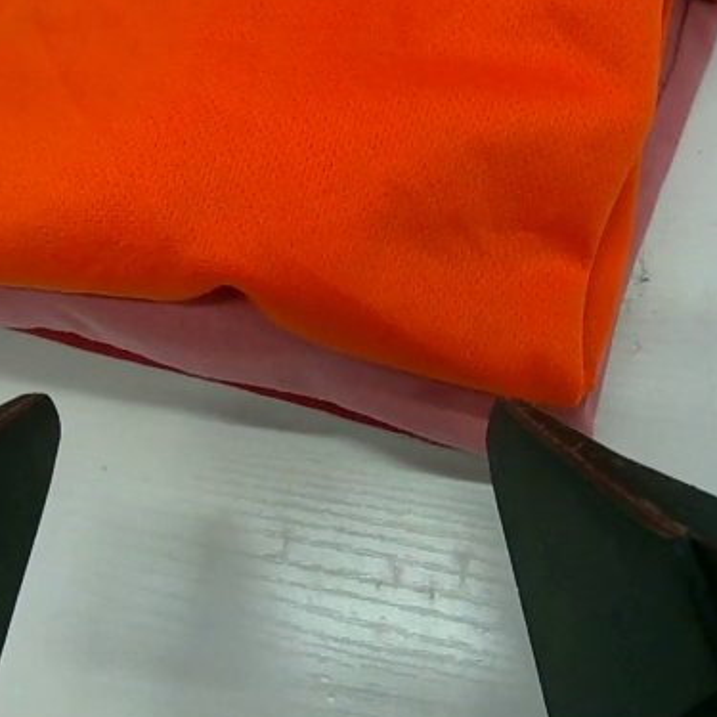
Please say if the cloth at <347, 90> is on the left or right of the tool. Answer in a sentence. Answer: With the gripper as reference, the cloth at <347, 90> sits to the right.
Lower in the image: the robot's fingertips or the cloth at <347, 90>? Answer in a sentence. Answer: In the image, the robot's fingertips appear lower than the cloth at <347, 90>.
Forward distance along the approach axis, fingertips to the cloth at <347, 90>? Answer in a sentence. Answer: Moving straight along its axis, the tool tip reaches the level of the cloth at <347, 90> after 1.9 inches.
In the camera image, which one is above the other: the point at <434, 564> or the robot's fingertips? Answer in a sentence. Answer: In the camera image, the robot's fingertips are above the point at <434, 564>.
